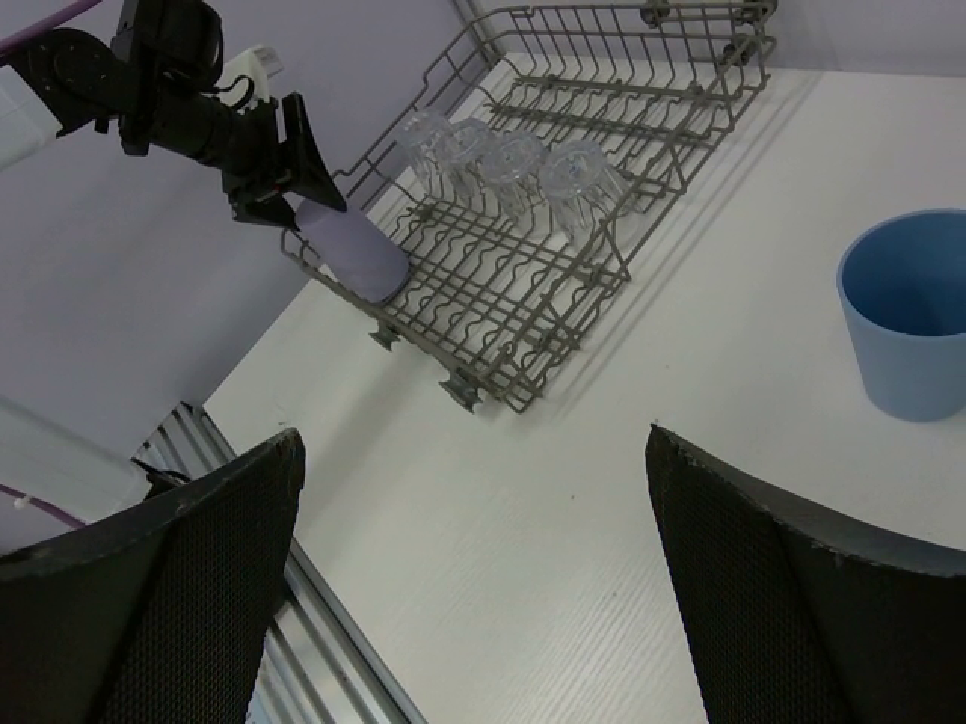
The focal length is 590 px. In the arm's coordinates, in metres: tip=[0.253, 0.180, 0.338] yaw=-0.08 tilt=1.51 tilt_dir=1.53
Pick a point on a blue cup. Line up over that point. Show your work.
Blue cup: at (903, 272)
Spot straight below the gripper: (708, 657)
Gap right in the image ≈ 0.177 m
Gap up in the image ≈ 0.189 m
Image right, in the arm's axes = (cos(yaw), sin(yaw)) = (cos(-0.08), sin(-0.08)) = (0.997, -0.080)
Image up, in the arm's axes = (-sin(yaw), cos(yaw)) = (0.080, 0.997)
Move = gap right × image right + gap up × image up = 0.177 × (0.997, -0.080) + 0.189 × (0.080, 0.997) = (0.192, 0.174) m
Target = tip + move = (0.253, 0.180) + (0.192, 0.174) = (0.445, 0.354) m
Length of the move = √(0.192² + 0.174²) = 0.259 m
Lined up before moving (within 0.02 m)? 0.259 ≥ 0.02, so no
